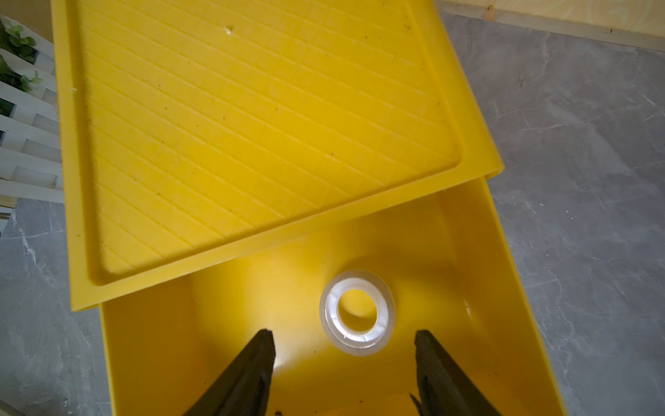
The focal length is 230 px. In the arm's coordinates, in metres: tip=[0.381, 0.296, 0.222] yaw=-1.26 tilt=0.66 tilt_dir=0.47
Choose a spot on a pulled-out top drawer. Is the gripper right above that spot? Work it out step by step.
Pulled-out top drawer: pixel (251, 288)
Going straight down, the gripper lands at: (351, 312)
Gap right in the image ≈ -0.069 m
Gap up in the image ≈ 0.012 m
Image right, in the arm's axes = (cos(yaw), sin(yaw)) = (cos(-1.26), sin(-1.26)) = (0.306, -0.952)
Image up, in the arm's axes = (-sin(yaw), cos(yaw)) = (0.952, 0.306)
Move = gap right · image right + gap up · image up = -0.069 · (0.306, -0.952) + 0.012 · (0.952, 0.306) = (-0.010, 0.069) m
Target = tip + move = (0.381, 0.296) + (-0.010, 0.069) = (0.371, 0.365) m
Distance to move = √((-0.010)² + 0.069²) = 0.070 m
Lined up (within 0.02 m)? 0.070 ≥ 0.02, so no
